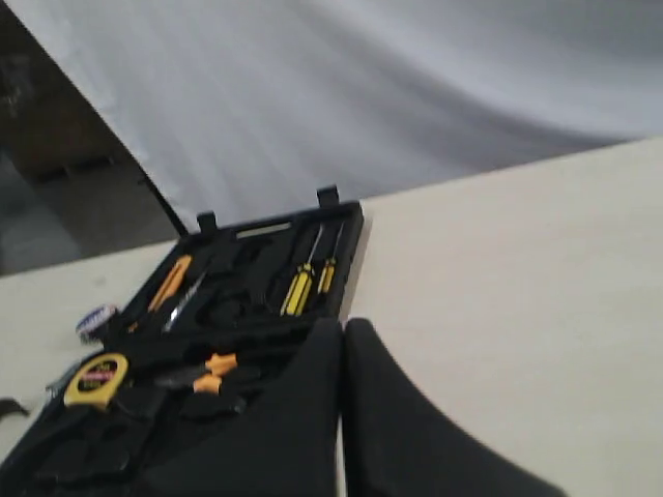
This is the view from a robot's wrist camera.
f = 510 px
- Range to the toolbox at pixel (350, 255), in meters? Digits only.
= 0.592
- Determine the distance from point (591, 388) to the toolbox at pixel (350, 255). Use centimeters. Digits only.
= 29.1
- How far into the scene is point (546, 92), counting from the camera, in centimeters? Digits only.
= 101.3
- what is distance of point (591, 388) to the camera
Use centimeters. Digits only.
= 36.2
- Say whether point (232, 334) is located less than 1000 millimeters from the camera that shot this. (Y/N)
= Y
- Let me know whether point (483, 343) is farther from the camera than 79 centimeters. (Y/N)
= N
